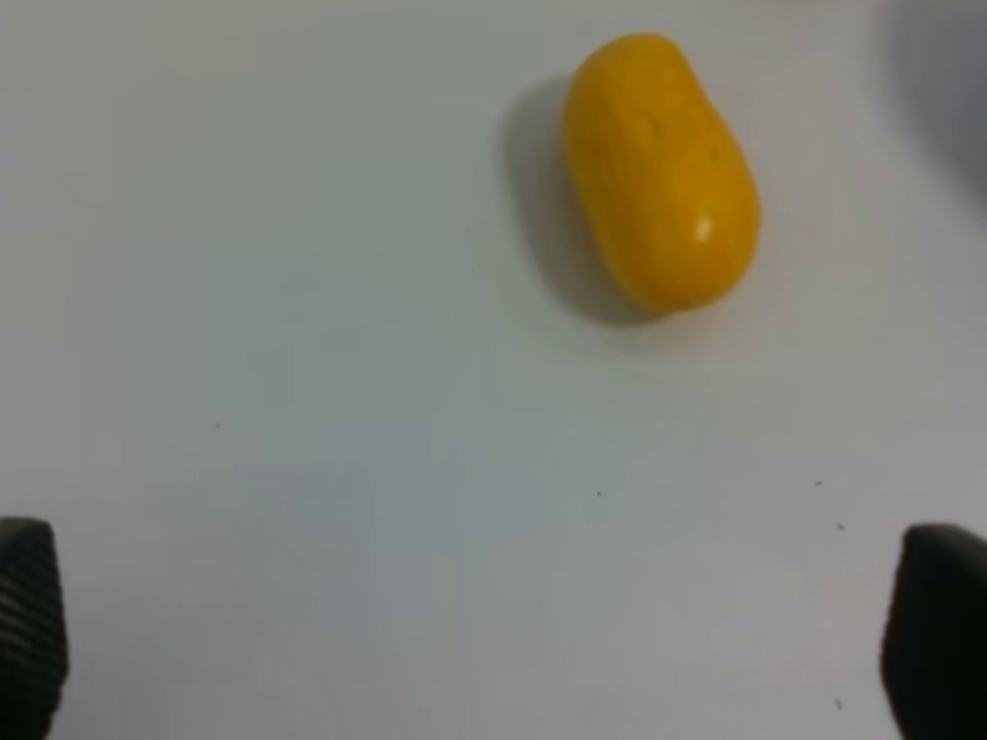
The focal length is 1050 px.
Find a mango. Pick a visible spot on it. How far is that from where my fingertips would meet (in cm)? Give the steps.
Where the fingertips would meet: pixel (469, 586), depth: about 12.4 cm
Mango: pixel (664, 185), depth: about 35.8 cm
Ahead = object depth - fingertip depth = 35.8 - 12.4 = 23.4 cm
Right of the fingertips: about 7.3 cm
Down from the fingertips: about -7.9 cm
Straight-line distance = sqrt(ahead^2 + right^2 + down^2) = sqrt(23.4^2 + 7.3^2 + (-7.9)^2) = 25.8 cm
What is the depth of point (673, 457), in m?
0.369
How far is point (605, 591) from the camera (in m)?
0.345
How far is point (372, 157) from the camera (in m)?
0.428
